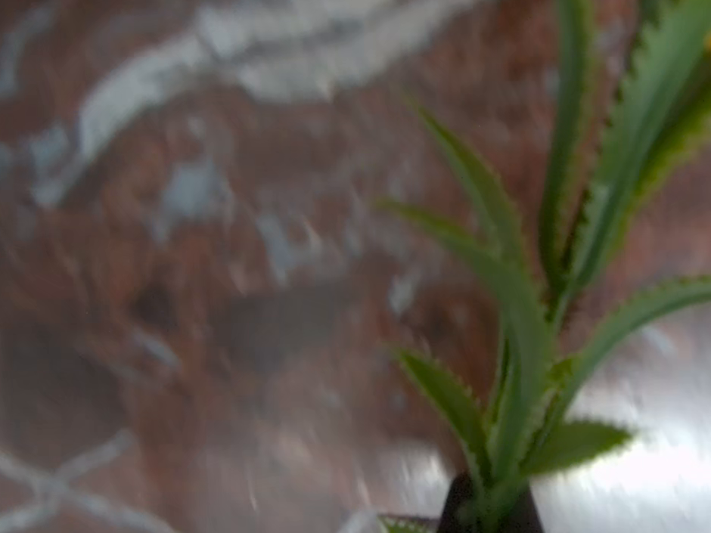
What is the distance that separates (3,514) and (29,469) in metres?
0.013

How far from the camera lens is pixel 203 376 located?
10.7 centimetres

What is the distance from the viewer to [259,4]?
82mm

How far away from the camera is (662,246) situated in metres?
0.075

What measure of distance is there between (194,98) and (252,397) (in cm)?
5.1

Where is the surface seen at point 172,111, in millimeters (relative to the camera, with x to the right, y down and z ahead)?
(-28, -24, 92)

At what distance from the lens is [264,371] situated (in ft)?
0.338

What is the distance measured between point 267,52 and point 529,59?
41 millimetres

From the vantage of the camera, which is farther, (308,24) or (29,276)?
(29,276)

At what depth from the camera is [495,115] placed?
77 mm

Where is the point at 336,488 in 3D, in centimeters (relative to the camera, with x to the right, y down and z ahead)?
(-0.2, 4.0, 10.7)

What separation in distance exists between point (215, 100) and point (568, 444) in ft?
0.272

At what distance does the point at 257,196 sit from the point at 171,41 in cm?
2.6

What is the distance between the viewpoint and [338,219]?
0.090 meters

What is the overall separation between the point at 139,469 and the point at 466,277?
0.244 ft

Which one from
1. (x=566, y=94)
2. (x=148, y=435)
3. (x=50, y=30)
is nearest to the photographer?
(x=566, y=94)

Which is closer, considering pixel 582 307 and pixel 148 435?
pixel 582 307

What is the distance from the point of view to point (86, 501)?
12.3 cm

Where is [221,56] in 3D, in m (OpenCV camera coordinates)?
(-0.020, -0.031, 0.087)

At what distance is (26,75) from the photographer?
0.318ft

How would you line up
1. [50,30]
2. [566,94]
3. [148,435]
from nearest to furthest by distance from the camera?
[566,94]
[50,30]
[148,435]

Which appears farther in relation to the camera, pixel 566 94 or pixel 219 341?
pixel 219 341

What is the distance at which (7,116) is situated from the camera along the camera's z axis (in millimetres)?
100
